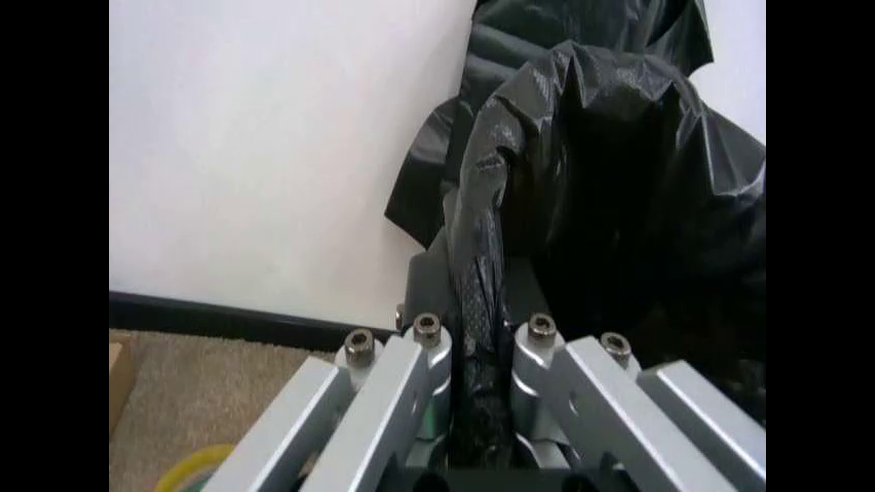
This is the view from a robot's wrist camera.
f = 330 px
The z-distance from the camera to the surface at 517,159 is 12.0 centimeters.
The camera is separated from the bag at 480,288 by 9.9 centimeters.
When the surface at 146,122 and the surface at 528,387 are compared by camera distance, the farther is the surface at 146,122.
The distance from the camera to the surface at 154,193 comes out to 38.3 centimeters.
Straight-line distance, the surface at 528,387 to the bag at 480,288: 2.5 centimeters.
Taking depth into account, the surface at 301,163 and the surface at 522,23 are 26.9 centimeters apart.
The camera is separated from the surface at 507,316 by 9.6 centimeters.
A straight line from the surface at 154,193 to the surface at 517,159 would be 44.3 centimeters long.
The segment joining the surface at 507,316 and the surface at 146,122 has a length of 42.0 centimeters.
